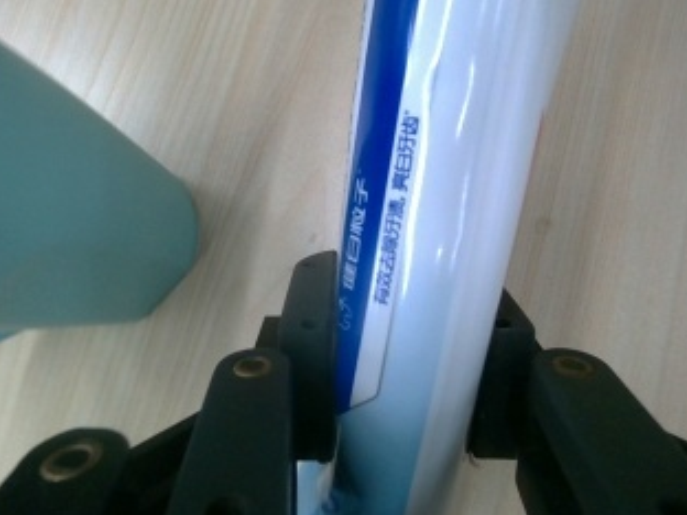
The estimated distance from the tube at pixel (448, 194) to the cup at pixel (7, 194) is 10.3 cm.
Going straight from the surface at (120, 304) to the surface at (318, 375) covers 12.8 cm.
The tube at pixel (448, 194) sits 6.5 cm from the camera.
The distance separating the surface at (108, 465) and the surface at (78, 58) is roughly 24.9 cm.
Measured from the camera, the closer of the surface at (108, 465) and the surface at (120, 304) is the surface at (108, 465).
